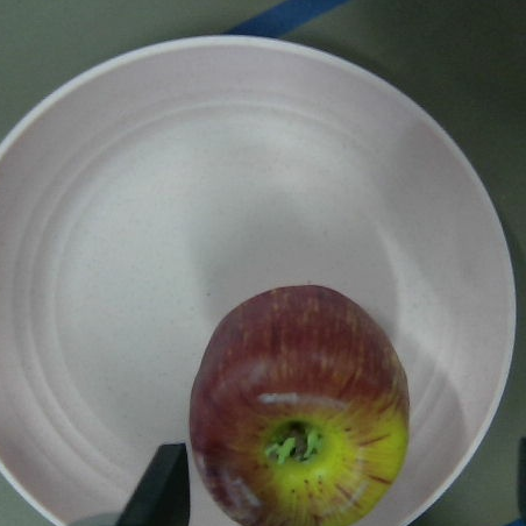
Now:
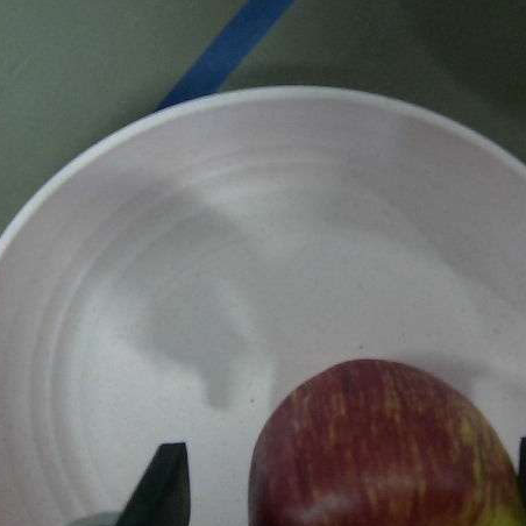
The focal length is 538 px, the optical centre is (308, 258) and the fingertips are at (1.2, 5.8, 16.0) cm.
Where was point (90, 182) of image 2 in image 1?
[150, 69]
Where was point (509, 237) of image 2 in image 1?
[449, 234]
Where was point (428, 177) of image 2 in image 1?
[408, 167]
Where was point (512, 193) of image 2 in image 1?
[463, 200]
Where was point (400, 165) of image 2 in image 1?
[391, 150]
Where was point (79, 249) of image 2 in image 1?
[117, 120]
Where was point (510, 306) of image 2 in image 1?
[432, 289]
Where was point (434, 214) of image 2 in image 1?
[401, 198]
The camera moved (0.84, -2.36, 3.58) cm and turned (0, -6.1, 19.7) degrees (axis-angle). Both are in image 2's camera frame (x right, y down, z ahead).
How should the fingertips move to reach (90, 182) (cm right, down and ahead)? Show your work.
Match in image 1: (150, 69)
Lens distortion: small
Corrected for the turn = (150, 69) rotated by (0, 6.1, -19.7) degrees = (157, 128)
Parallax in x = 157 − 90 = 67 px
Pixels from centre = 157 − 308 = -151 px
Depth = (focal length × move right − pixels from centre × move ahead) ÷ parallax = (538 × 0.84 − (-151) × 3.58) ÷ 67 = (451.92 − (-540.58)) ÷ 67 = 992.5 ÷ 67 = 14.8 cm
Right of the camera = (x − centre x) × depth ÷ focal length = (90 − 308) × 14.8 ÷ 538 = -6.0 cm
Down from the camera = (y − centre y) × depth ÷ focal length = (182 − 258) × 14.8 ÷ 538 = -2.1 cm
Offset = (right, down, depth) − fingertips = (-6.0, -2.1, 14.8) − (1.2, 5.8, 16.0) = (-7.2, -7.9, -1.2) cm
Between the fingers? no
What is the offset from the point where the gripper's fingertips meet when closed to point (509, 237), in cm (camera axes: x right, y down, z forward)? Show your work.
Match in image 1: (449, 234)
Lens distortion: small
Corrected for the turn = (449, 234) rotated by (0, 6.1, -19.7) degrees = (494, 176)
Parallax in y = 176 − 237 = -61 px
Pixels from centre = 176 − 258 = -82 px
Depth = (focal length × move down − pixels from centre × move ahead) ÷ parallax = (538 × (-2.36) − (-82) × 3.58) ÷ (-61) = (-1269.68 − (-293.56)) ÷ (-61) = -976.12 ÷ (-61) = 16.0 cm
Right of the camera = (x − centre x) × depth ÷ focal length = (509 − 308) × 16.0 ÷ 538 = 6.0 cm
Down from the camera = (y − centre y) × depth ÷ focal length = (237 − 258) × 16.0 ÷ 538 = -0.6 cm
Offset = (right, down, depth) − fingertips = (6.0, -0.6, 16.0) − (1.2, 5.8, 16.0) = (4.8, -6.4, 0.0) cm
Between the fingers? no
